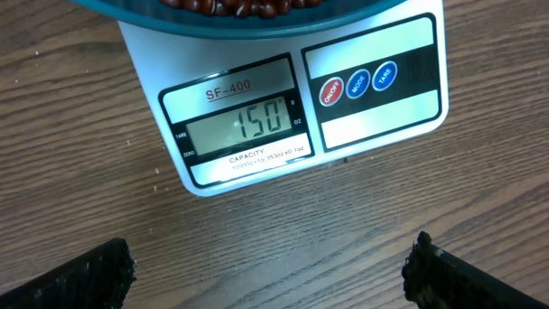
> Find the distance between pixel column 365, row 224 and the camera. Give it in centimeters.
19.0 centimeters
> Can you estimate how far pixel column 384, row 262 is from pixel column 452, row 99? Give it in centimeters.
11.3 centimeters
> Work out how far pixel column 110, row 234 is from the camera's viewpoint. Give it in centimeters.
18.1 centimeters
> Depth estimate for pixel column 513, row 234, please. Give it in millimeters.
199 millimeters
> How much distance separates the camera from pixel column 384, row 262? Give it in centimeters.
19.7 centimeters
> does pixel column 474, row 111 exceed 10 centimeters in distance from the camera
yep
